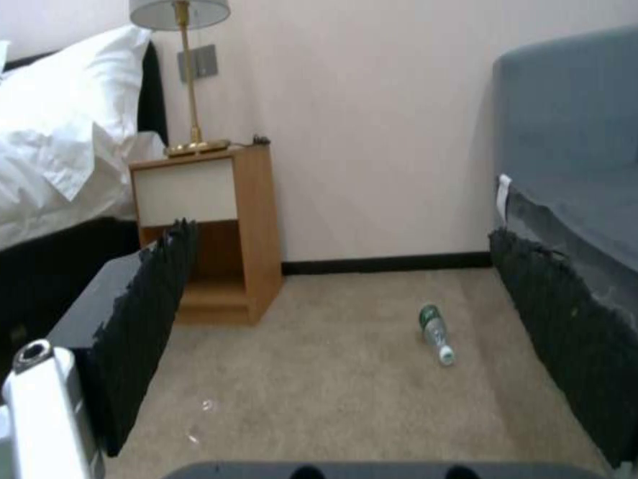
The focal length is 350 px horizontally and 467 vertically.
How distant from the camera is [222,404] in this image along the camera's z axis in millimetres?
841

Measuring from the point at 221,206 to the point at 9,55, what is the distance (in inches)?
52.80

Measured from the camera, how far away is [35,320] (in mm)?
985

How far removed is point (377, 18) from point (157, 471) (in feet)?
4.109

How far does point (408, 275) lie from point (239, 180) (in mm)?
704

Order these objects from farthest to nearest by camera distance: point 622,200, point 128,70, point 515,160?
1. point 128,70
2. point 515,160
3. point 622,200

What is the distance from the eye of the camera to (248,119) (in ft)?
4.766

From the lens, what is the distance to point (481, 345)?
0.937 m

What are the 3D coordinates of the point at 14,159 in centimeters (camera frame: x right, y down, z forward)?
(-74.6, -14.7, 83.2)

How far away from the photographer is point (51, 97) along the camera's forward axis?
4.058 feet

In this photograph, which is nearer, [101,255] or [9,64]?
[101,255]

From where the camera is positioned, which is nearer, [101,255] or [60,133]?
[60,133]

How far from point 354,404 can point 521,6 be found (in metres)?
1.127

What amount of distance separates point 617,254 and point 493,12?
38.29 inches

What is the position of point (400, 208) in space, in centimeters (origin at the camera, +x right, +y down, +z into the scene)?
(31.7, -9.1, 138.0)

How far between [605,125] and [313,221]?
3.205 feet

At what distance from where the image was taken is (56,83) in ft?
4.145

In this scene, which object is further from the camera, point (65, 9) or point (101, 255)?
point (65, 9)

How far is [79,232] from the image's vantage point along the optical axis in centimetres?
103.8

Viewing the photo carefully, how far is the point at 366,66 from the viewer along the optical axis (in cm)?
132.3

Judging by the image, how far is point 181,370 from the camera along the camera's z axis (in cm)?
98.5

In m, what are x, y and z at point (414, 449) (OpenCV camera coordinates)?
(0.182, 0.300, 0.672)

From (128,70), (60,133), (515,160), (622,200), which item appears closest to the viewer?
(622,200)
